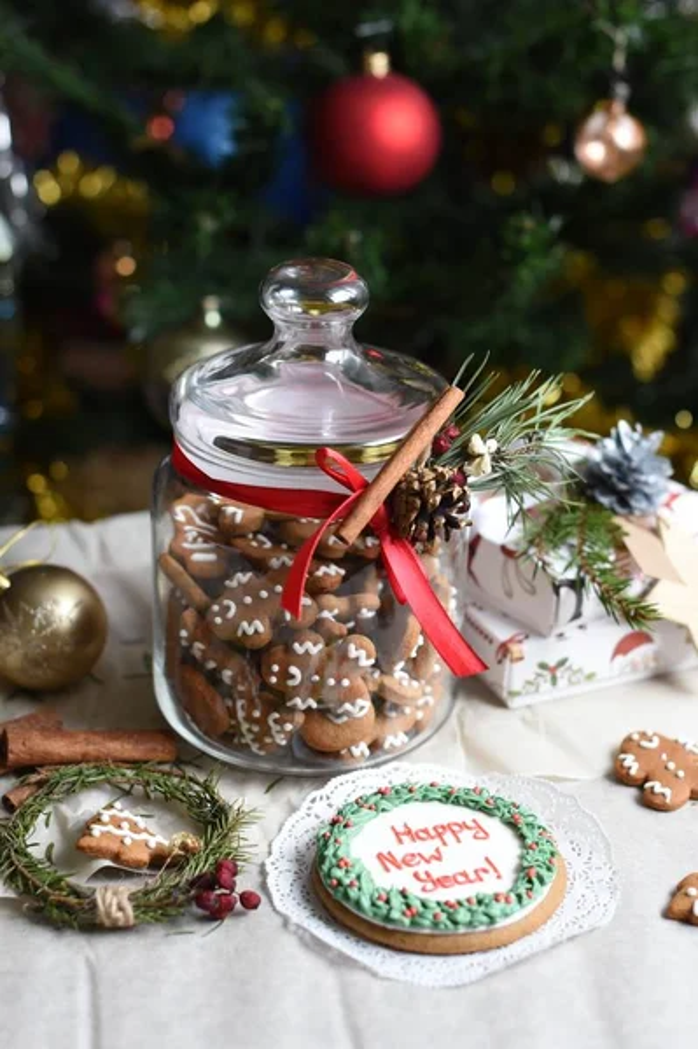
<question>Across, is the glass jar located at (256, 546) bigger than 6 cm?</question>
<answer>Yep.</answer>
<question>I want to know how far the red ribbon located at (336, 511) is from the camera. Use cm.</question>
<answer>Approximately 77.2 cm.</answer>
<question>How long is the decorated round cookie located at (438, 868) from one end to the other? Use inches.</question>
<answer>Approximately 3.8 in.</answer>
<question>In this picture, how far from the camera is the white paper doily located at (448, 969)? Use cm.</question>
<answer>Approximately 72.2 cm.</answer>
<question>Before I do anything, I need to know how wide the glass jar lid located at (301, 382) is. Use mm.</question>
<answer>Approximately 105 mm.</answer>
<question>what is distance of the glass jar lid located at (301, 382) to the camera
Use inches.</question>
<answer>Approximately 32.0 in.</answer>
